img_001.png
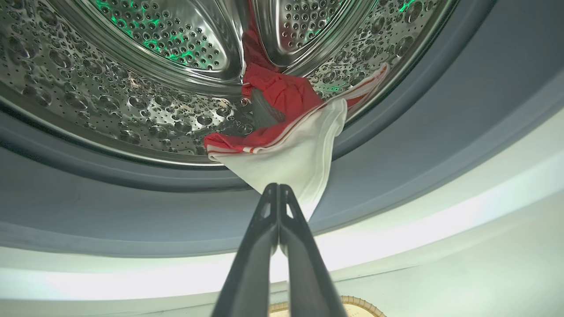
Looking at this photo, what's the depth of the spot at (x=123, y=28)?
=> 0.363 m.
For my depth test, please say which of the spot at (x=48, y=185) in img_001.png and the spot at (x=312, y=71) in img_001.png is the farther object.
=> The spot at (x=312, y=71) in img_001.png.
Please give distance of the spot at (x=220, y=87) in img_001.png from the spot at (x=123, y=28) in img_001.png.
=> 0.190 m.
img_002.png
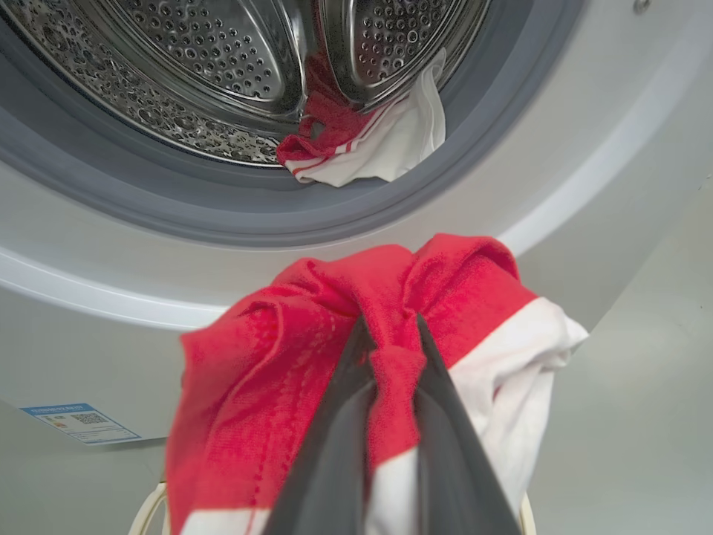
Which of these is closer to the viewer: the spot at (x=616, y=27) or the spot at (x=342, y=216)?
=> The spot at (x=616, y=27).
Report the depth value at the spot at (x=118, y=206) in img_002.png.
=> 0.249 m.
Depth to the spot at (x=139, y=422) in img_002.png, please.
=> 0.380 m.
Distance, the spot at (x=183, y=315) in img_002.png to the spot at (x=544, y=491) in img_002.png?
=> 0.475 m.
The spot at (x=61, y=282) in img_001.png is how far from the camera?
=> 0.176 m.
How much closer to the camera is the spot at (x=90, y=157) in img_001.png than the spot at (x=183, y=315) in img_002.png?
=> 0.121 m.
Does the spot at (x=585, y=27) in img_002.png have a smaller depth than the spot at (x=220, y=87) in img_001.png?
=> Yes.
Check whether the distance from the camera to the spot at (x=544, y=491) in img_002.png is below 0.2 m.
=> No.
